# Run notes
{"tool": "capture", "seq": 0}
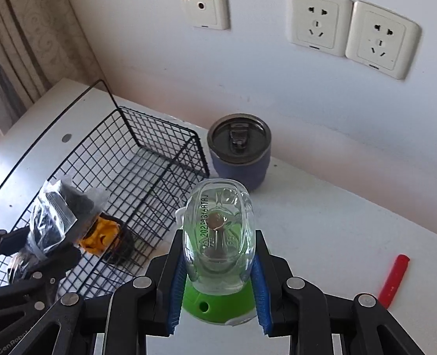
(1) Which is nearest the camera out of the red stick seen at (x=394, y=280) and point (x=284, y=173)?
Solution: the red stick seen at (x=394, y=280)
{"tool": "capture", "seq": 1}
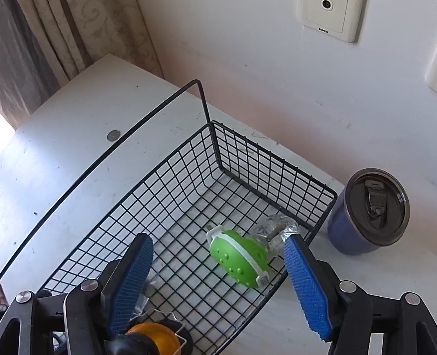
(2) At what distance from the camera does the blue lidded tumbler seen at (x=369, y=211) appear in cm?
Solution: approximately 18.9 centimetres
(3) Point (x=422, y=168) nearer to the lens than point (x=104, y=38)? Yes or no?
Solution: yes
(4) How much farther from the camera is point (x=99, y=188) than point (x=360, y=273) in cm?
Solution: approximately 10.6 centimetres
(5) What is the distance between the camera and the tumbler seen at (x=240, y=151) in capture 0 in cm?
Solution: approximately 26.8 centimetres
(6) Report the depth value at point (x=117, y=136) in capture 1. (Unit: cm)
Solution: approximately 38.2 centimetres
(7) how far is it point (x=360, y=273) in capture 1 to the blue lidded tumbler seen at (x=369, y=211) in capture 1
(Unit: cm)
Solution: approximately 9.4 centimetres
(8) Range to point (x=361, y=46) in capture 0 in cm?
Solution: approximately 23.3 centimetres
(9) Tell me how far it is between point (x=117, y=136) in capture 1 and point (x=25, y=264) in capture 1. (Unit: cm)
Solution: approximately 27.6 centimetres
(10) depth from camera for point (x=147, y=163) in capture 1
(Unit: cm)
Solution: approximately 34.7 centimetres
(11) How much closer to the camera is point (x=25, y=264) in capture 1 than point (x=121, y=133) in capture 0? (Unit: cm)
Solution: 14.1 centimetres
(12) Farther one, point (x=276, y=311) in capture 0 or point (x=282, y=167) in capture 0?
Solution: point (x=282, y=167) in capture 0
